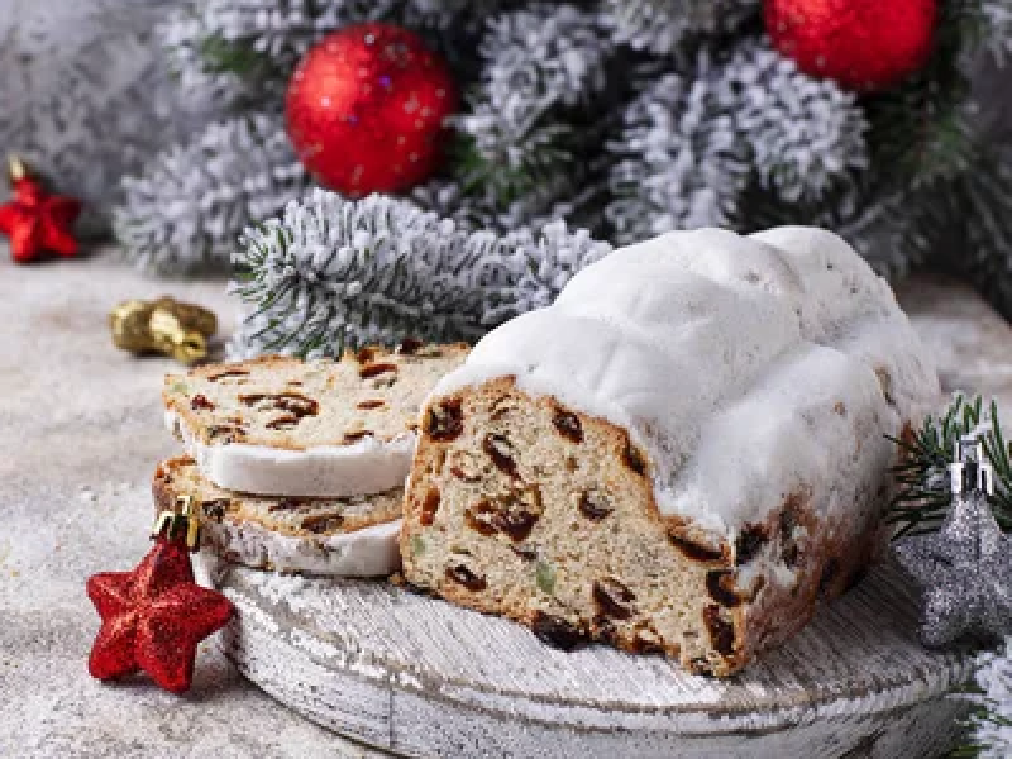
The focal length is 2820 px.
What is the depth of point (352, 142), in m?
1.133
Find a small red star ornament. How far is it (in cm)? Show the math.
Position in the image: (155, 608)
Endpoints: (135, 671), (191, 502)
Size in the image = sqrt((191 - 135)**2 + (671 - 502)**2) = 178 px
Actual size ~ 5.2 cm
Distance from the camera = focal length * actual size / size in the image = 2820 * 5.2 / 178 = 82.4 cm
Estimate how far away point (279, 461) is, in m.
0.831
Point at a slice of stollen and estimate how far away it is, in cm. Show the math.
Position in the image: (307, 418)
Endpoints: (170, 431), (461, 363)
Size in the image = sqrt((461 - 170)**2 + (431 - 363)**2) = 299 px
Actual size ~ 9.1 cm
Distance from the camera = focal length * actual size / size in the image = 2820 * 9.1 / 299 = 85.8 cm
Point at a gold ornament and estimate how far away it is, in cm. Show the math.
Position in the image: (163, 327)
Endpoints: (112, 322), (213, 335)
Size in the image = sqrt((213 - 112)**2 + (335 - 322)**2) = 102 px
Actual size ~ 4.0 cm
Distance from the camera = focal length * actual size / size in the image = 2820 * 4.0 / 102 = 110.6 cm
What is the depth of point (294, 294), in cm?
91.0
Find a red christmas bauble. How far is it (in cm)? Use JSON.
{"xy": [853, 1], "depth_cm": 106.0}
